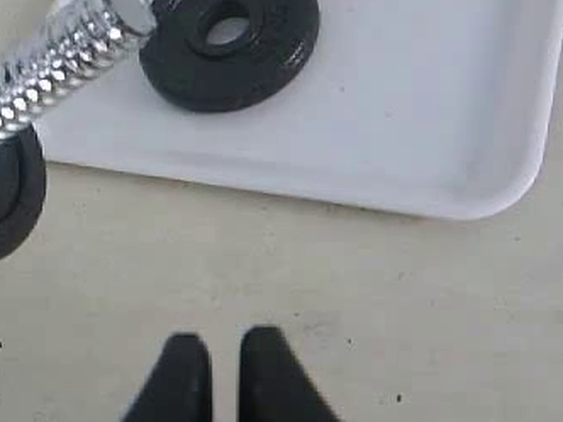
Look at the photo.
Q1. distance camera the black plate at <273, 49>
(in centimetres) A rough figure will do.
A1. 39 cm

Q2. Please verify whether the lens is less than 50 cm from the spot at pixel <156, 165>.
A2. yes

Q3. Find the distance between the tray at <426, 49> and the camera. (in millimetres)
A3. 384 mm

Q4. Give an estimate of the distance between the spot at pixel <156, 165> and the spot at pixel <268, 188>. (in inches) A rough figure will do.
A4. 2 in

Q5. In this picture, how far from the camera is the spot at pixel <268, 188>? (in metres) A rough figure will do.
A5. 0.36 m

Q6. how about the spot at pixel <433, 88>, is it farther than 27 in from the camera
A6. no

